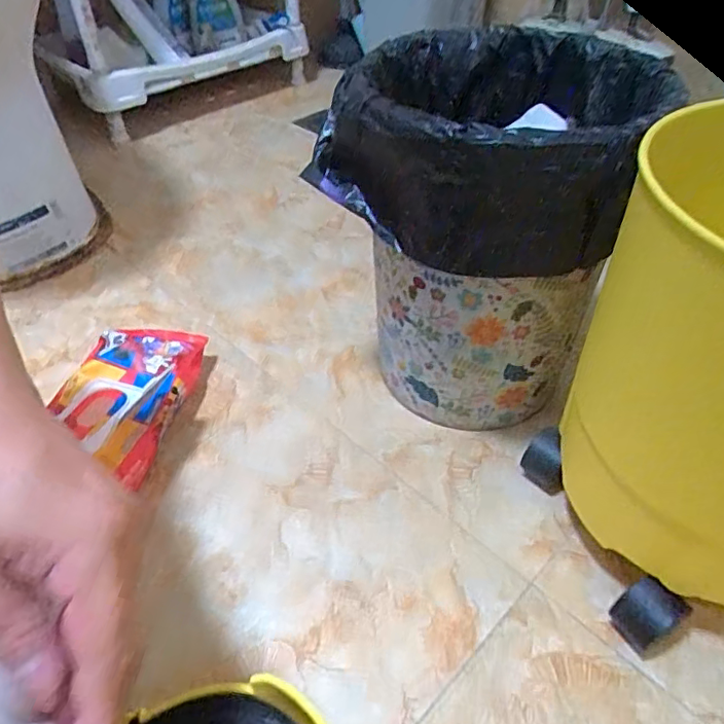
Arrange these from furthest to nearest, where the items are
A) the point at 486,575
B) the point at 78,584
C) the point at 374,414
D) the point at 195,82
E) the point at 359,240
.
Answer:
the point at 195,82 > the point at 359,240 > the point at 374,414 > the point at 486,575 > the point at 78,584

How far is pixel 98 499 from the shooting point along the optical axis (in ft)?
0.695

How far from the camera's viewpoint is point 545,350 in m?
0.493

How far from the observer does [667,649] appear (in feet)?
1.345

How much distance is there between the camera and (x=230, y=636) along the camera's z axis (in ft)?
1.394

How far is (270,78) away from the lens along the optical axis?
1.192 meters

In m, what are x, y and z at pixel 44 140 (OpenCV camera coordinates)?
(-0.404, -0.282, 0.736)

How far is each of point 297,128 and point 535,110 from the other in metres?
0.714

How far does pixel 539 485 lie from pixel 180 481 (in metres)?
0.317

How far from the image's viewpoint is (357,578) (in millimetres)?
455

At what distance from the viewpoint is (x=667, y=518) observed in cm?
37.2

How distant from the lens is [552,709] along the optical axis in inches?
15.28

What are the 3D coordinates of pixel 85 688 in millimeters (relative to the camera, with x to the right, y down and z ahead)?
(-95, 112, 199)

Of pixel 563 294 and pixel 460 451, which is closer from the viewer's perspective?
pixel 563 294

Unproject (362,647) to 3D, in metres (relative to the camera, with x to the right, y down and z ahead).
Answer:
(0.000, 0.206, 0.417)

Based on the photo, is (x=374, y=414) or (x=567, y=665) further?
(x=374, y=414)

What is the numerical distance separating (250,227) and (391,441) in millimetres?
440

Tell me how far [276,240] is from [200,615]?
1.732ft

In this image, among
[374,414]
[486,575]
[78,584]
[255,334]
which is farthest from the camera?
[255,334]

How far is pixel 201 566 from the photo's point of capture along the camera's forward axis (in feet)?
1.510

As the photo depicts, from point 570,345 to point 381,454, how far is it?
19.7 centimetres

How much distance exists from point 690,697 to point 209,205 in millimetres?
811
